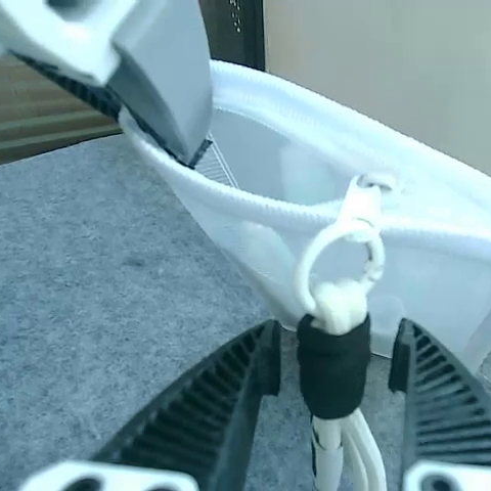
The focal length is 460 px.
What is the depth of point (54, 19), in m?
0.081
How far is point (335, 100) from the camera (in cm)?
59.8
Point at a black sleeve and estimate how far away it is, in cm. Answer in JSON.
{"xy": [335, 363], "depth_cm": 10.7}
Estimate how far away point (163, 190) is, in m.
0.466
